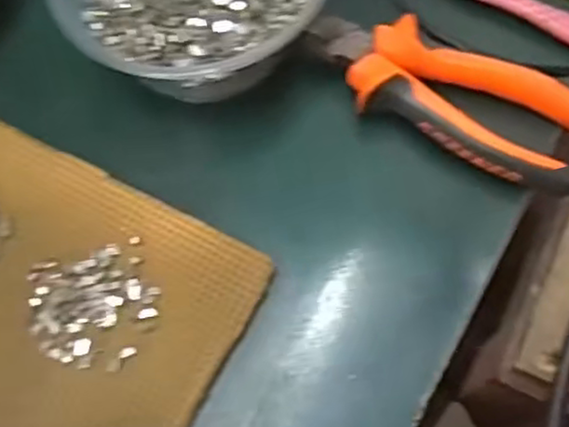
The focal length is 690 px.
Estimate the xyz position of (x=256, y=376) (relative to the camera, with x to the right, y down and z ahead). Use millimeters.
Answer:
(-13, 75, 315)

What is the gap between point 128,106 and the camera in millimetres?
367

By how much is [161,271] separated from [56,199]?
0.219 feet

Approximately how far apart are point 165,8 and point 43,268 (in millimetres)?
142

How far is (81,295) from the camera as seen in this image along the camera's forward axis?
318 millimetres

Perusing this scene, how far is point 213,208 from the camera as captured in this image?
13.28 inches

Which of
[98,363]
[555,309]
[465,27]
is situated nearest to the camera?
[98,363]

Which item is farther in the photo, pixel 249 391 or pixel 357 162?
pixel 357 162

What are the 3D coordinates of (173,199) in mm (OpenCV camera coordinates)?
(-55, -7, 341)

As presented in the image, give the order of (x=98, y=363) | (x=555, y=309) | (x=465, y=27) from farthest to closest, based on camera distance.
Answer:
(x=465, y=27) → (x=555, y=309) → (x=98, y=363)

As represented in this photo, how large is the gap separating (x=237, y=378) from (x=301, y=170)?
10.7cm

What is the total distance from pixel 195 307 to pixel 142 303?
0.080ft

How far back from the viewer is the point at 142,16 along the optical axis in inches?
13.56

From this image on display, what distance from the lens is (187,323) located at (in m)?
0.313

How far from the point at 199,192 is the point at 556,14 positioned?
0.208 m

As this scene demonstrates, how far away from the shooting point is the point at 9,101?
369mm

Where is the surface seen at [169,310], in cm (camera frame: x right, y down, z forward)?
(-5.3, 4.5, 31.6)

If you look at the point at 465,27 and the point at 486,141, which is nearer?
the point at 486,141

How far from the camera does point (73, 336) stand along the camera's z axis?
1.026 ft

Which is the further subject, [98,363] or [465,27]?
[465,27]

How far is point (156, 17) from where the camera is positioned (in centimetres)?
34.6

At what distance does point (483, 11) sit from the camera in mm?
376

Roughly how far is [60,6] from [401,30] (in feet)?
0.537
